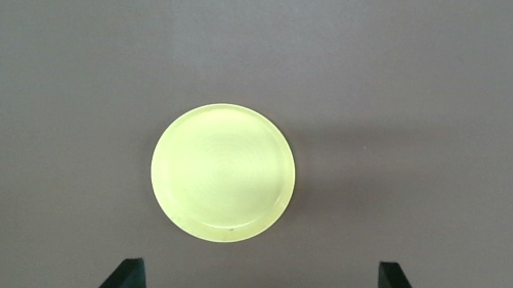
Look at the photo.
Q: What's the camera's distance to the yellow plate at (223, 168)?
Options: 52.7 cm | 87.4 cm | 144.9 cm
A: 52.7 cm
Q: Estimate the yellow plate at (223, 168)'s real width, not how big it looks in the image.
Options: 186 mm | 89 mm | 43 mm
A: 186 mm
